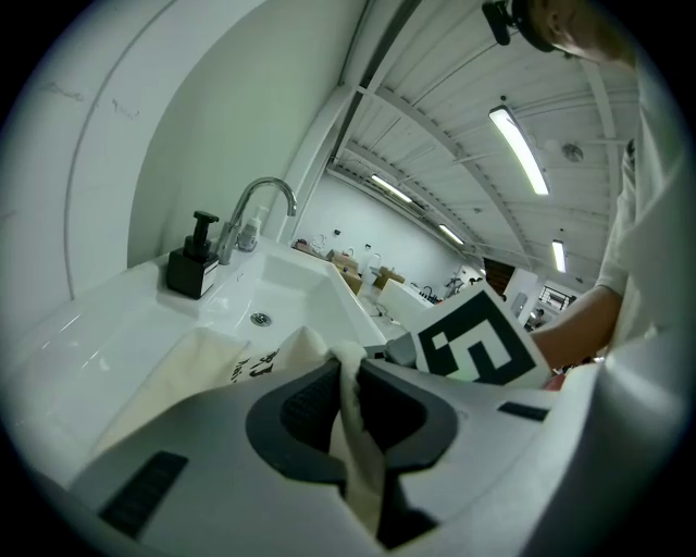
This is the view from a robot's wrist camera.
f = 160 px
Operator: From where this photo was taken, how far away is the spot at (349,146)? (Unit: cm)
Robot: 296.5 cm.
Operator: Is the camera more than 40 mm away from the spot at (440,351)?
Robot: Yes.
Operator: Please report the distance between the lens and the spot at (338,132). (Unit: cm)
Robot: 232.6 cm.
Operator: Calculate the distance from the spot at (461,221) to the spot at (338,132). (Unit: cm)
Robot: 411.0 cm.
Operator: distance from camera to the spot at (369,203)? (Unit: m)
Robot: 4.708 m.
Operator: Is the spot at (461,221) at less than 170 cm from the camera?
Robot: No.
